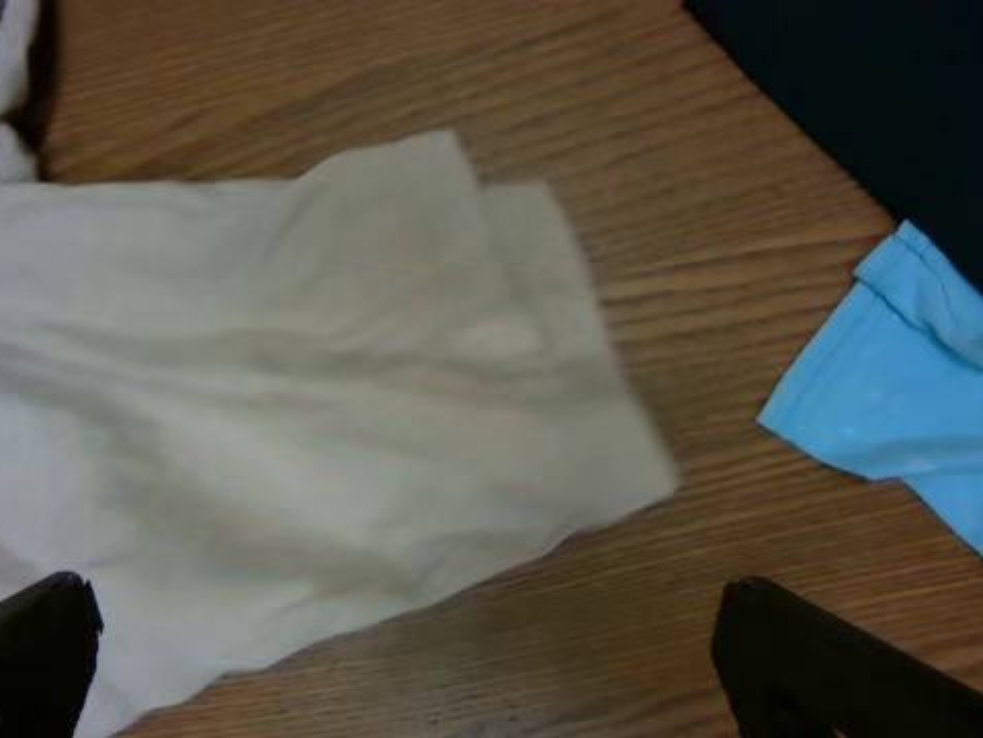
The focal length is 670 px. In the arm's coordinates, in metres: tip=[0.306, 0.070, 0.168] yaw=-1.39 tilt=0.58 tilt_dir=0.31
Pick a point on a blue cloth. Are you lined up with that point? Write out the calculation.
Blue cloth: at (918, 398)
Going straight down, the gripper lands at: (443, 515)
Gap right in the picture ≈ 0.184 m
Gap up in the picture ≈ 0.047 m
Picture right, in the arm's axes = (cos(yaw), sin(yaw)) = (cos(-1.39), sin(-1.39)) = (0.180, -0.984)
Picture up, in the arm's axes = (-sin(yaw), cos(yaw)) = (0.984, 0.180)
Move = gap right × picture right + gap up × picture up = 0.184 × (0.180, -0.984) + 0.047 × (0.984, 0.180) = (0.079, -0.173) m
New position = tip + move = (0.306, 0.070) + (0.079, -0.173) = (0.385, -0.103) m
Length of the move = √(0.079² + (-0.173)²) = 0.190 m
Lined up (within 0.02 m)? 0.190 ≥ 0.02, so no
